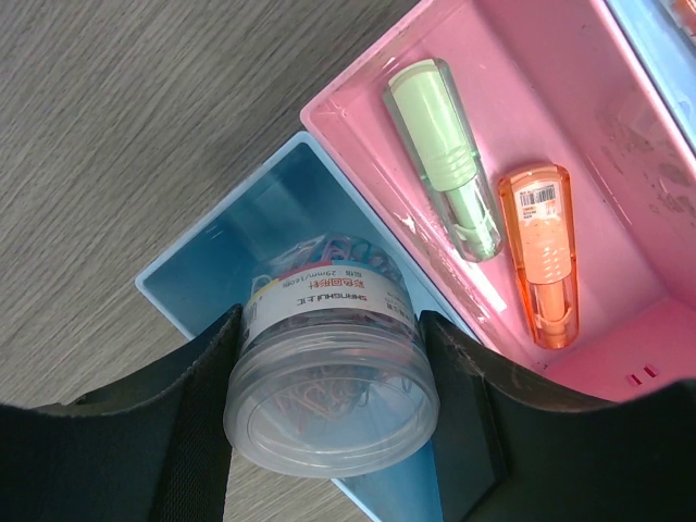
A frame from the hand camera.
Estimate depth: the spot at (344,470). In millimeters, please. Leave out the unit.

116

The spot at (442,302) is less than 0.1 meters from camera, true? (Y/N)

N

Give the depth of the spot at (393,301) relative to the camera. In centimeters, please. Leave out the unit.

12.0

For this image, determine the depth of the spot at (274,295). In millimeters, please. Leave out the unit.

119

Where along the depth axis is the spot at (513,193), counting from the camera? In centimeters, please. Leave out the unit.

17.4

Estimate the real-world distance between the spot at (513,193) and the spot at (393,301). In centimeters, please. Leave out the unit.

8.6

